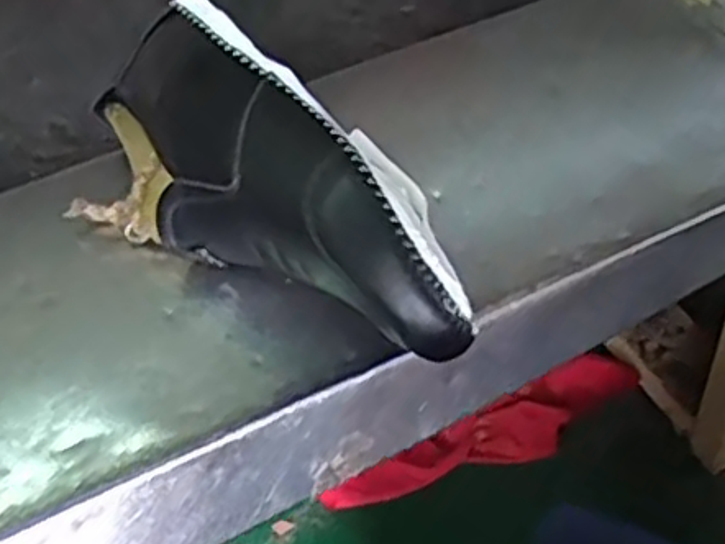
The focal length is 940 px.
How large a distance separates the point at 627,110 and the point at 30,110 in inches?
16.35

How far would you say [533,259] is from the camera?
48.1 centimetres

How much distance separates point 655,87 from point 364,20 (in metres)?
0.248

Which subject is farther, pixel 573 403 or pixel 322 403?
pixel 573 403

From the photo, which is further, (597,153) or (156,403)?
(597,153)

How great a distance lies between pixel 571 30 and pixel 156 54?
258mm

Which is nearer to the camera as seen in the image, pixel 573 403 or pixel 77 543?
pixel 77 543

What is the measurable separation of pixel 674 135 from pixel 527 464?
2.388ft

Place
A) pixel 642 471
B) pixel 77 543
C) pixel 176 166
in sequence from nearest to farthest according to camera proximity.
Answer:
pixel 77 543, pixel 176 166, pixel 642 471

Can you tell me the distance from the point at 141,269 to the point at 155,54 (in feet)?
0.378

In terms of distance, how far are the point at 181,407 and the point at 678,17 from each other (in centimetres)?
41.3

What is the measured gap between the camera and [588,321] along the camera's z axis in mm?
479

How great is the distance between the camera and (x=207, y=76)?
0.478 m

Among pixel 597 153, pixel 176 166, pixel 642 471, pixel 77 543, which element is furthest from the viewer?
pixel 642 471

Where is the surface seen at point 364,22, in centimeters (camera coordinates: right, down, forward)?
(0.2, -19.2, 71.9)

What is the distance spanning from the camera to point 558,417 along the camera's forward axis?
1.184 meters

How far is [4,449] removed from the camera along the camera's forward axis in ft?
1.438

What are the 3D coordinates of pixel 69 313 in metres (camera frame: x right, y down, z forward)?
(-0.148, 0.021, 0.486)

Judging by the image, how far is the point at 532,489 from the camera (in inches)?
46.53

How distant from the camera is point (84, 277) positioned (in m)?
0.504

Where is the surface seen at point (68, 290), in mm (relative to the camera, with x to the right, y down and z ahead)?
(-152, 10, 498)

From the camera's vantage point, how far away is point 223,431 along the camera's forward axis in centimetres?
43.2

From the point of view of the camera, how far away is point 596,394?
3.865 feet
